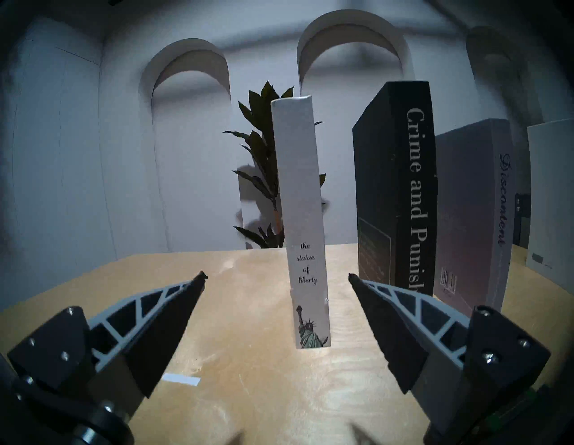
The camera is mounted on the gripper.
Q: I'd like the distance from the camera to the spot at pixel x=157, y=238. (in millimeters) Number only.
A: 1774
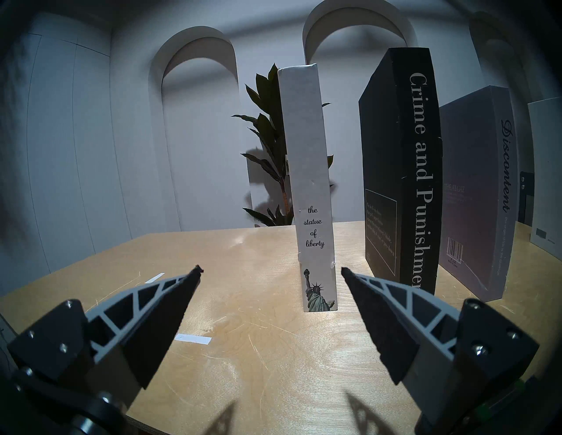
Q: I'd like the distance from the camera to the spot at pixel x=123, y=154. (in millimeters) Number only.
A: 1721
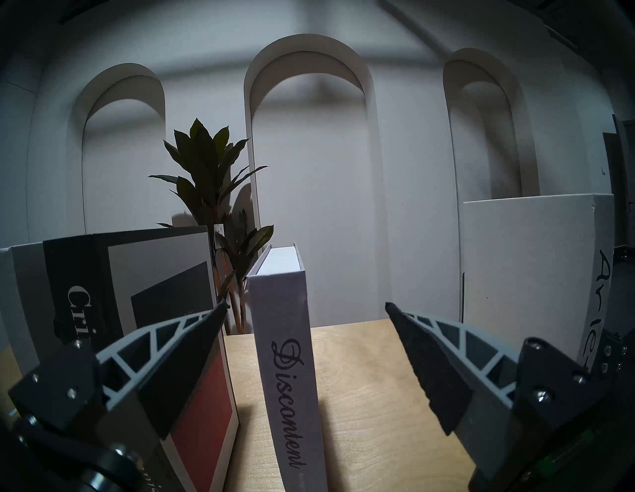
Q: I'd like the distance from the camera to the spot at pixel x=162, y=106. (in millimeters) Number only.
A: 1477
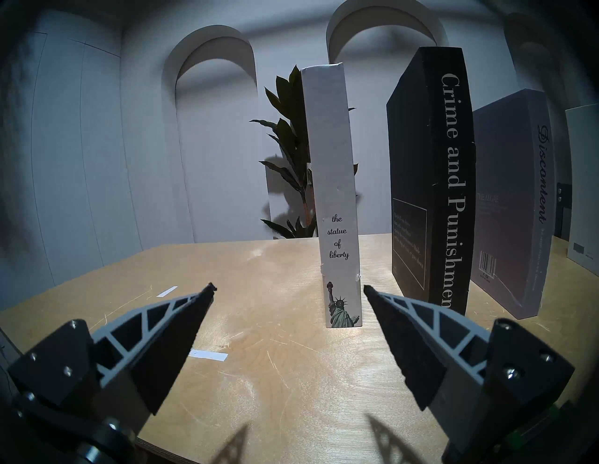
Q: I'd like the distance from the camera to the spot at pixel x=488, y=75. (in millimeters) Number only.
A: 1133
